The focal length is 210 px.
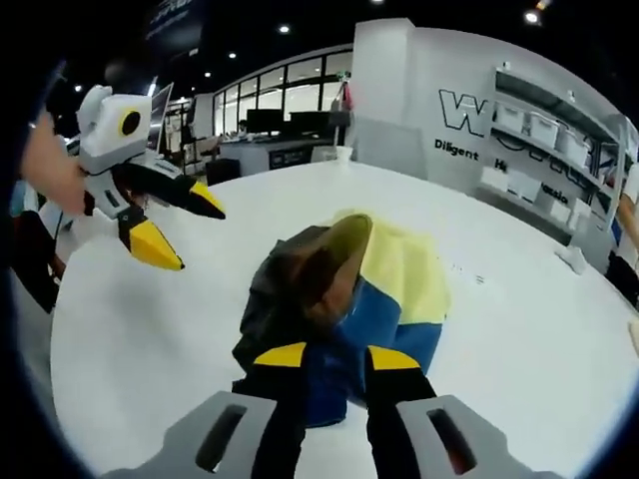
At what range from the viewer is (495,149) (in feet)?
5.124

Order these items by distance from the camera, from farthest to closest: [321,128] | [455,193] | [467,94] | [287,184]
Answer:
[321,128] → [467,94] → [455,193] → [287,184]

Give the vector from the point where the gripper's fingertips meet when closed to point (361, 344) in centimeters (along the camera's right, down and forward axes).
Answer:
(0.9, 0.7, 0.0)

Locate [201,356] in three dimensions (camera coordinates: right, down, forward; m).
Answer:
(-0.118, 0.097, 0.146)

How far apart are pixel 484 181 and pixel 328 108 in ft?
9.338

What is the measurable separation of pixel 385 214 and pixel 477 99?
2.368 metres

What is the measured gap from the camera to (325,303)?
0.143 m

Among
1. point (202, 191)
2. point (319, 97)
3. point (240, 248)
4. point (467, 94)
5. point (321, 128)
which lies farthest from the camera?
point (319, 97)

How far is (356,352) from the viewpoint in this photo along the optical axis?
4.96 inches

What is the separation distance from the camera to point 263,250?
0.956 ft

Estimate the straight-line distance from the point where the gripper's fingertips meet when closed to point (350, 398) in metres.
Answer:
0.056

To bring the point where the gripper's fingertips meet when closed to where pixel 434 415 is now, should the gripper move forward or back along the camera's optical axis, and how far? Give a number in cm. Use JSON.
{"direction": "back", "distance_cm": 8.2}

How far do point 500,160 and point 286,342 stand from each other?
2547mm

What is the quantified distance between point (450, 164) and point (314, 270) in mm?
2473

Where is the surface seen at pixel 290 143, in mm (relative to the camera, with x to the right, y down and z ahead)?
(-439, -1124, 2005)

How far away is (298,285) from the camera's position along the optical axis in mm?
169

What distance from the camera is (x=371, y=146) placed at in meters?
0.981

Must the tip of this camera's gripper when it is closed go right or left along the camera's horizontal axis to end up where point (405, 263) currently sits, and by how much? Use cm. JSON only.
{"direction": "right", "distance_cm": 4.8}

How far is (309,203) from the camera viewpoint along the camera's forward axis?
0.452 meters

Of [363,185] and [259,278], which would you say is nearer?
[259,278]

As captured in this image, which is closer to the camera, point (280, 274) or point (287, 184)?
point (280, 274)

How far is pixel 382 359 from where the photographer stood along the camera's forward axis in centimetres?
8.9

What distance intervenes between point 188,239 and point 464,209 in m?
0.701

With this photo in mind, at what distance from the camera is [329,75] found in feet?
8.976

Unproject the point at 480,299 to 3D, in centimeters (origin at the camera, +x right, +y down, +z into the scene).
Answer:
(20.0, 6.8, 22.7)

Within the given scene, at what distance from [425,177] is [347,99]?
1.643 m

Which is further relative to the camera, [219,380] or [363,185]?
[363,185]
